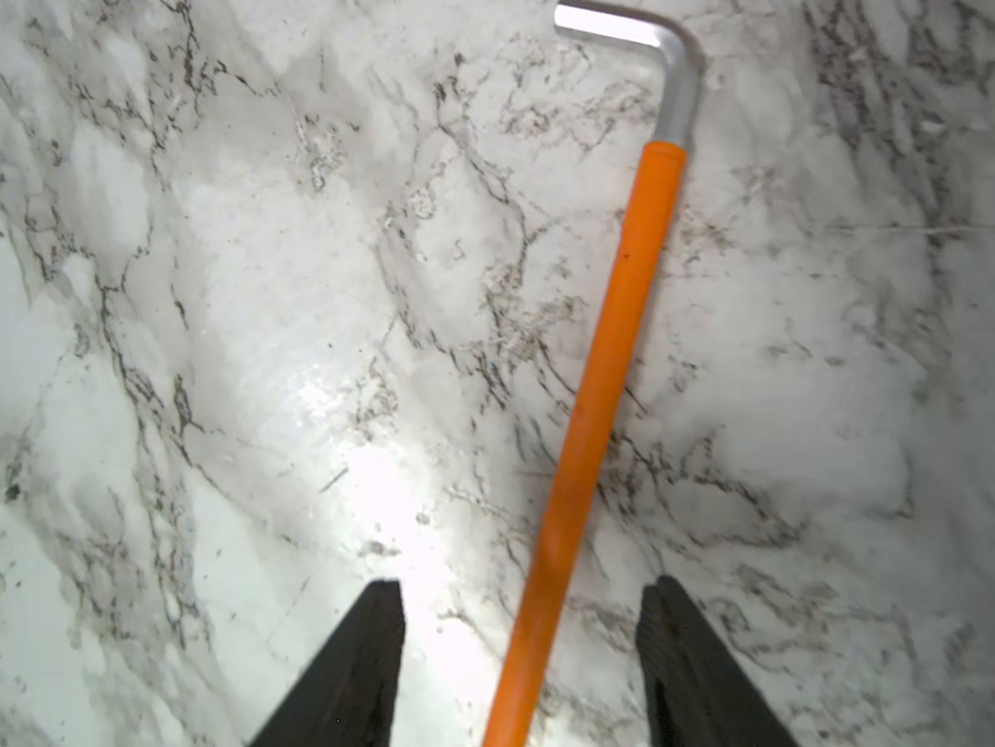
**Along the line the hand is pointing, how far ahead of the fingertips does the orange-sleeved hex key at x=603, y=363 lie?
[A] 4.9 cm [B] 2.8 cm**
[A] 4.9 cm

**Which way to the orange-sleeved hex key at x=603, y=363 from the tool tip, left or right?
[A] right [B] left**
[A] right

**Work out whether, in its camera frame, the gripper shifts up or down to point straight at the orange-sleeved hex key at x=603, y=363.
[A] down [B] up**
[B] up

